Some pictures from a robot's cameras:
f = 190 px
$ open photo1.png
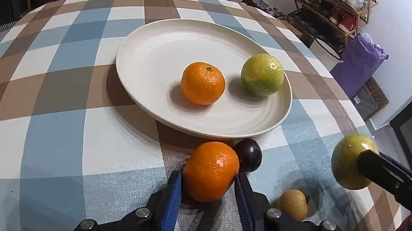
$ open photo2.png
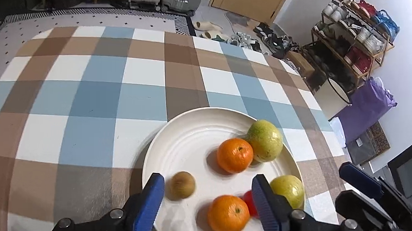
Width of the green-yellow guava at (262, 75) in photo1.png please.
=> Looks like 47 mm.
